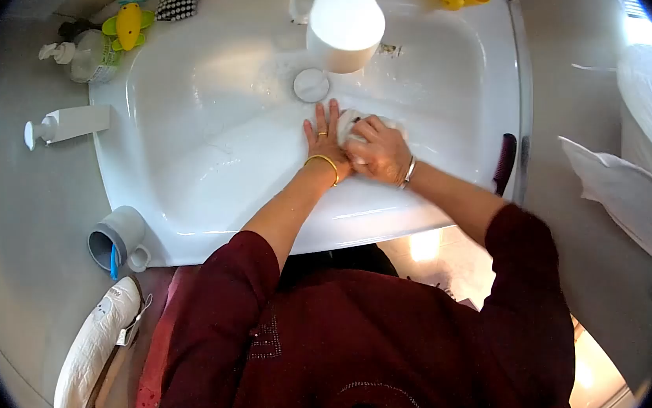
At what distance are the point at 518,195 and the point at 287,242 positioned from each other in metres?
0.47

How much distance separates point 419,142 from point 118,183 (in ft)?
1.91

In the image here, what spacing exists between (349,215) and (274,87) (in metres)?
0.28

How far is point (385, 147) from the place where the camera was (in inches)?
14.23

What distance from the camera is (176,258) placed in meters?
0.38

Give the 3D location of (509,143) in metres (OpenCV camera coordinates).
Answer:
(0.366, -0.117, 0.368)

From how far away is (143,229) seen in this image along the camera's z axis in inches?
13.33

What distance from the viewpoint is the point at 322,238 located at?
39.7cm

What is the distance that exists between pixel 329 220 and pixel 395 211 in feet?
0.36

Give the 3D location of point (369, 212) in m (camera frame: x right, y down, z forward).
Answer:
(0.071, 0.014, 0.394)

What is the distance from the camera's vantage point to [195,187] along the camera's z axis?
41.8cm

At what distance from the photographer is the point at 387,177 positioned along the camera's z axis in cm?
38.2

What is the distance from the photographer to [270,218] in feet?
1.00

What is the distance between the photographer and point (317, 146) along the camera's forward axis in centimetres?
43.0

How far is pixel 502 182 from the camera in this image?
0.40m

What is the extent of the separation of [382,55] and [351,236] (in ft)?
1.18

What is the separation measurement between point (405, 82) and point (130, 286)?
24.21 inches

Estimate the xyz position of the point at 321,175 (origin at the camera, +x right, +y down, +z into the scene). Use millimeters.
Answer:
(-7, -43, 362)
